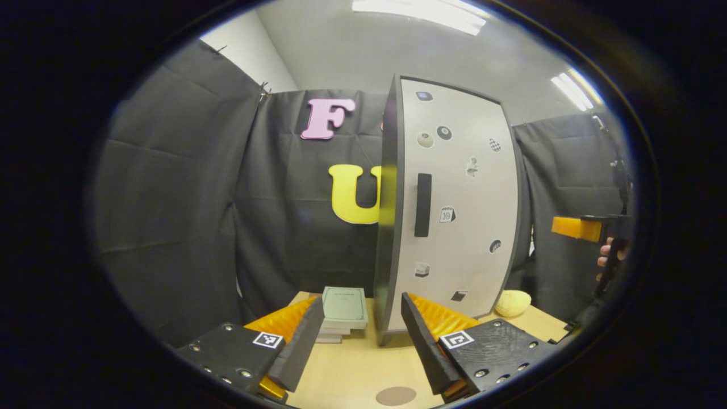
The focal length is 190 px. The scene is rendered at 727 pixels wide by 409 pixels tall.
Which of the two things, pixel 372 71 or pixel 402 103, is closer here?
pixel 402 103

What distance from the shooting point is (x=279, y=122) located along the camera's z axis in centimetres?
89.4

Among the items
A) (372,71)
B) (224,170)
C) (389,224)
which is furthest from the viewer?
(372,71)

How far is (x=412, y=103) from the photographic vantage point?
1.227ft

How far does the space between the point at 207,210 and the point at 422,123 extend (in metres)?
0.908

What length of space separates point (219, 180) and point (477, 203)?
3.363 feet

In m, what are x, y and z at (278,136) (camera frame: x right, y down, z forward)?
(-0.483, -0.462, 0.890)

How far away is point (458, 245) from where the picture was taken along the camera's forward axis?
37.3cm

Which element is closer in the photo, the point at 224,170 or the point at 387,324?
the point at 387,324

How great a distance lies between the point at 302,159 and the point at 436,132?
723 millimetres

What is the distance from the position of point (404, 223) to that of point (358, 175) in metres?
0.563

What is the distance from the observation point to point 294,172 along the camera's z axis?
34.65 inches

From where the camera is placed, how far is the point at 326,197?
2.881ft

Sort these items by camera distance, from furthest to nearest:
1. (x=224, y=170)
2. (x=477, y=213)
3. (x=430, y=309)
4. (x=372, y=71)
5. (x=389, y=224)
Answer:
(x=372, y=71) > (x=224, y=170) > (x=389, y=224) > (x=477, y=213) > (x=430, y=309)

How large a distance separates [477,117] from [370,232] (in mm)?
713

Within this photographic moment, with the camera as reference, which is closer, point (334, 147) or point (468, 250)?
point (468, 250)

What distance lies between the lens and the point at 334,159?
0.903 metres

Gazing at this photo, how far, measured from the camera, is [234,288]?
26.95 inches

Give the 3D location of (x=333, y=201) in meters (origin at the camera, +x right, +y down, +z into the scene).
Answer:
(-0.144, -0.030, 0.872)

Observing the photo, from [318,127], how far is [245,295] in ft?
3.944

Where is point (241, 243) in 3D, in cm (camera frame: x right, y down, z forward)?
(-63.9, 21.6, 78.7)

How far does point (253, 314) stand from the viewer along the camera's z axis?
782mm

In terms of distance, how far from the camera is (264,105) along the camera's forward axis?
880mm
